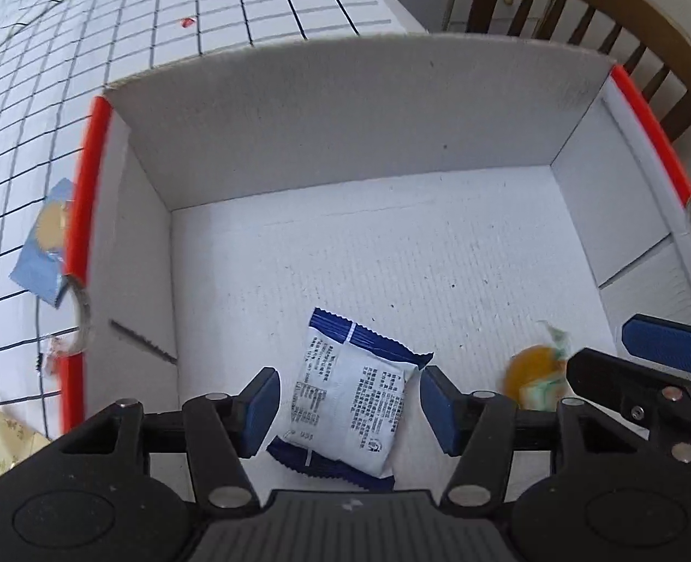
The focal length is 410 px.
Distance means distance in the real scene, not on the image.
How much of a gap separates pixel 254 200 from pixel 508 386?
0.19m

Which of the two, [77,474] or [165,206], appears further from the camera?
[165,206]

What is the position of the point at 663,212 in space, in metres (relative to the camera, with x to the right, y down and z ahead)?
(0.169, -0.036, 0.166)

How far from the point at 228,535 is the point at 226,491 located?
0.038ft

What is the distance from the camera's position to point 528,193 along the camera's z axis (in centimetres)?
26.4

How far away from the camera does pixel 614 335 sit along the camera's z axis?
0.23 metres

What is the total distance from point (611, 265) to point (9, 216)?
0.45 meters

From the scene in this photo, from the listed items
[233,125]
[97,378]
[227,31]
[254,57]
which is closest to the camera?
[97,378]

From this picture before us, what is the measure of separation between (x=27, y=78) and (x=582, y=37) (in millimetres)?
837

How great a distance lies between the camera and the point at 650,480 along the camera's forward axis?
0.05 meters

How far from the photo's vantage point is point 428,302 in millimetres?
234

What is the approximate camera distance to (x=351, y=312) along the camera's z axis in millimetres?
230

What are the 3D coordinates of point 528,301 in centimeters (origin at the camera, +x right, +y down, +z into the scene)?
(11.4, 1.3, 23.7)

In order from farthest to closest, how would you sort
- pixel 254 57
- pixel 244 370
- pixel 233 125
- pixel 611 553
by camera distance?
pixel 244 370, pixel 233 125, pixel 254 57, pixel 611 553

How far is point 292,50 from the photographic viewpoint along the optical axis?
0.16m

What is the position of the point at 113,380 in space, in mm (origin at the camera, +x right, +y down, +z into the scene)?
(-89, 38, 136)

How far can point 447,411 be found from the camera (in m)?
0.11

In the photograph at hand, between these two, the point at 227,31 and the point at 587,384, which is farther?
the point at 227,31

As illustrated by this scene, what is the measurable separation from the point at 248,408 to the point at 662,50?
74.7 cm

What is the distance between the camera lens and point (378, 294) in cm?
23.5

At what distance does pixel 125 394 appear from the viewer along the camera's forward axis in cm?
14.3

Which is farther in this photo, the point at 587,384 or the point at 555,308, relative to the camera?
the point at 555,308

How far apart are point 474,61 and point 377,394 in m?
0.17
